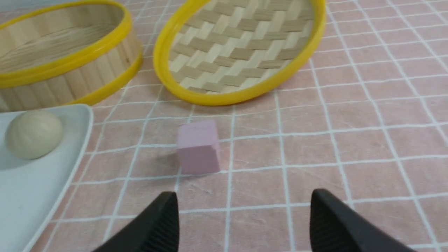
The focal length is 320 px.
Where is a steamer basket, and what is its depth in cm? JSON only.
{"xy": [243, 42], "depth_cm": 42.0}
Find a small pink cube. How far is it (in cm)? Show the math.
Location: (198, 140)
Opposite edges: (195, 122), (201, 173)
Size in pixels = sqrt((201 - 195)**2 + (173 - 122)**2) = 51 px
Actual size ~ 4.7 cm
Depth = focal length * actual size / size in pixels = 320 * 4.7 / 51 = 29.5 cm
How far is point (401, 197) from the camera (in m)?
0.245
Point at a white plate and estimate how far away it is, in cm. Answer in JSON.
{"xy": [35, 179], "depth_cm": 30.5}
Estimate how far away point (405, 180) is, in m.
0.256
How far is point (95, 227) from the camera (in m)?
0.261
